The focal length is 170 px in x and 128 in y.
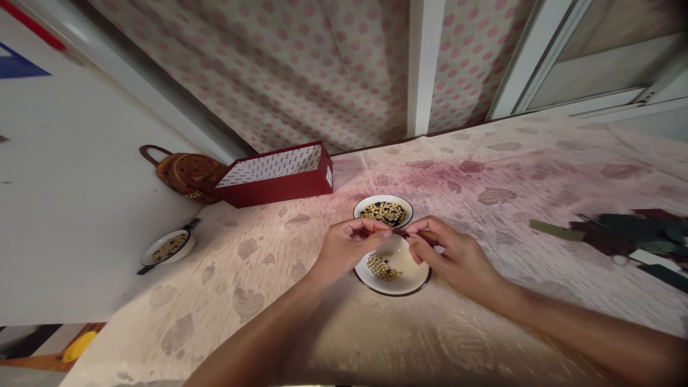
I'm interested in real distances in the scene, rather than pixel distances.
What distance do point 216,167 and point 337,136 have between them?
0.491m

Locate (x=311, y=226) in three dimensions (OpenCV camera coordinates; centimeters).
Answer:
(-5.8, 10.9, 39.6)

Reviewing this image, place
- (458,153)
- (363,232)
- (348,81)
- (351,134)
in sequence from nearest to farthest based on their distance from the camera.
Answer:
(363,232), (458,153), (348,81), (351,134)

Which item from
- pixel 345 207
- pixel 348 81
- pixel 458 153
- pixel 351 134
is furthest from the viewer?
pixel 351 134

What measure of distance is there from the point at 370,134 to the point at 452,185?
50.1 centimetres

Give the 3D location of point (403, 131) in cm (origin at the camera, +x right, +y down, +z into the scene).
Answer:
(28.4, -33.6, 71.0)

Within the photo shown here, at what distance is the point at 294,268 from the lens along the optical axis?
0.326m

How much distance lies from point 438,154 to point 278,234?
522 mm

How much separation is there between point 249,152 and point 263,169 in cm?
35.4

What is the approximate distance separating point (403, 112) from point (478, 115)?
12.26 inches

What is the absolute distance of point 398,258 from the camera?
283 millimetres

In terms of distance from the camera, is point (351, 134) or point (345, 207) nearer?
point (345, 207)

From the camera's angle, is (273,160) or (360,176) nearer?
(360,176)

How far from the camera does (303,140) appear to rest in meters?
0.749

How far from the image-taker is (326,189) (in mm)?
462

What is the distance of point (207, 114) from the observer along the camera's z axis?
733 mm

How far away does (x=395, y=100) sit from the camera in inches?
23.24

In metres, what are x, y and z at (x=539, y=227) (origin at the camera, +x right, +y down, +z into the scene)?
(0.331, 0.077, 0.273)

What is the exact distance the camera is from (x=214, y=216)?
1.742ft

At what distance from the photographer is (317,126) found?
671 mm

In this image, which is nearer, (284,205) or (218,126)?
(284,205)

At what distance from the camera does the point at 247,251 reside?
38.7 cm

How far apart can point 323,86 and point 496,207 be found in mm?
650
